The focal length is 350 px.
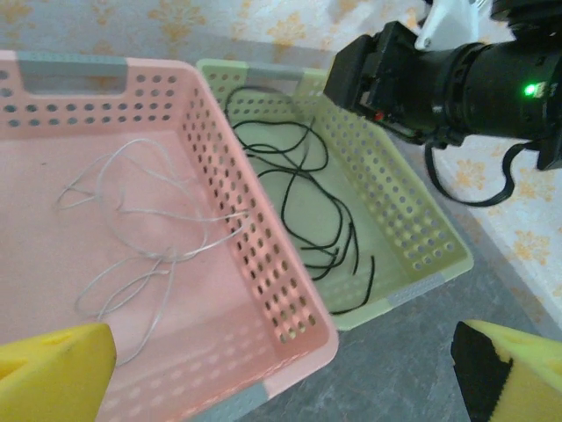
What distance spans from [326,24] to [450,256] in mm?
327

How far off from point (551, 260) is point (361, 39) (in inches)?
17.80

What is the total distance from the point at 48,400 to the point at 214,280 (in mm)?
238

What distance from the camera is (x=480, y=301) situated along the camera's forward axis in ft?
1.479

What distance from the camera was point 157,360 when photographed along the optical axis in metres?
0.255

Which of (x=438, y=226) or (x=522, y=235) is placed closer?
(x=438, y=226)

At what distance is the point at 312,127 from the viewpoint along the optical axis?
50.5cm

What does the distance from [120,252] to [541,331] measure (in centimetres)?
58.6

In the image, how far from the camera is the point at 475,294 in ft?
1.488

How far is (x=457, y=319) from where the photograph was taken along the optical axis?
0.413m

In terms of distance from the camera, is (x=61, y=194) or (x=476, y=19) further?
(x=61, y=194)

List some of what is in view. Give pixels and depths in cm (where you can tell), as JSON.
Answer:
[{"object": "white cable", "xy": [163, 258]}, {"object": "pink basket", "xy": [263, 265], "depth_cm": 28.8}]

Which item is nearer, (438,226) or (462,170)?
(438,226)

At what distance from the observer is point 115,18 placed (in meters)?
0.327

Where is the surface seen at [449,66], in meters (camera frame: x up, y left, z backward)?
(0.094, -0.111, -0.220)

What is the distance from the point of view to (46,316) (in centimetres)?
24.2

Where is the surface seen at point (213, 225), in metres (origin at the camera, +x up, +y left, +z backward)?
(-0.013, 0.062, -0.339)

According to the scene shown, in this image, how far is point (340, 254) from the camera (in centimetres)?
39.0
